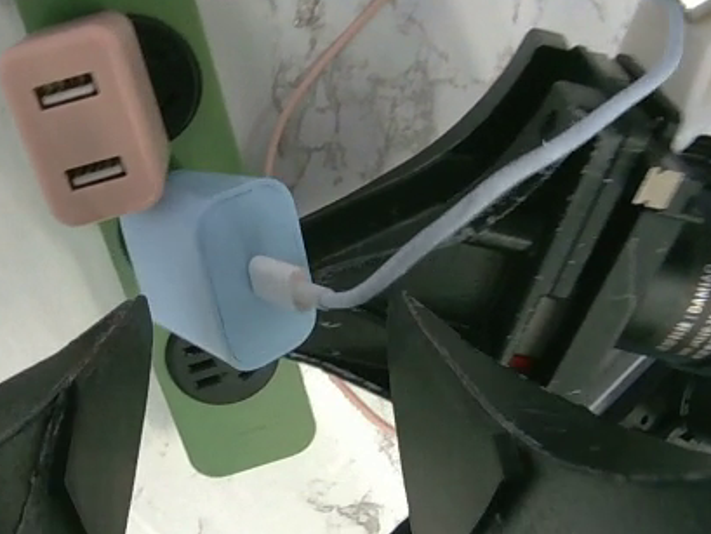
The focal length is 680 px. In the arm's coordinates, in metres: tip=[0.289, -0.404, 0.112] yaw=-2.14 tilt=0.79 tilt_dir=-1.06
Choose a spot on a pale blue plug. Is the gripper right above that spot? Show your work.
Pale blue plug: pixel (193, 244)
Going straight down, the gripper lands at: (149, 234)
Offset right in the image ≈ -0.013 m, after correcting for the viewing angle (in raw pixels, the point is right of the landing spot)
Offset up in the image ≈ 0.014 m
Image right, in the arm's axes = (cos(yaw), sin(yaw)) = (cos(-2.14), sin(-2.14)) = (-0.539, -0.842)
Image up, in the arm's axes = (-sin(yaw), cos(yaw)) = (0.842, -0.539)
Move = offset right × image right + offset up × image up = -0.013 × (-0.539, -0.842) + 0.014 × (0.842, -0.539) = (0.019, 0.003) m
New position = tip + move = (0.289, -0.404) + (0.019, 0.003) = (0.308, -0.401) m
Distance to move = √(0.019² + 0.003²) = 0.019 m
Lined up (within 0.02 m)? 0.019 < 0.02, so yes
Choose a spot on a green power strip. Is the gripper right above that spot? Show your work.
Green power strip: pixel (263, 428)
Going straight down, the gripper lands at: (149, 234)
Offset right in the image ≈ 0.030 m
Offset up in the image ≈ -0.067 m
Image right, in the arm's axes = (cos(yaw), sin(yaw)) = (cos(-2.14), sin(-2.14)) = (-0.539, -0.842)
Image up, in the arm's axes = (-sin(yaw), cos(yaw)) = (0.842, -0.539)
Move = offset right × image right + offset up × image up = 0.030 × (-0.539, -0.842) + (-0.067) × (0.842, -0.539) = (-0.073, 0.011) m
New position = tip + move = (0.289, -0.404) + (-0.073, 0.011) = (0.216, -0.393) m
Distance to move = √((-0.073)² + 0.011²) = 0.074 m
Lined up (within 0.02 m)? 0.074 ≥ 0.02, so no
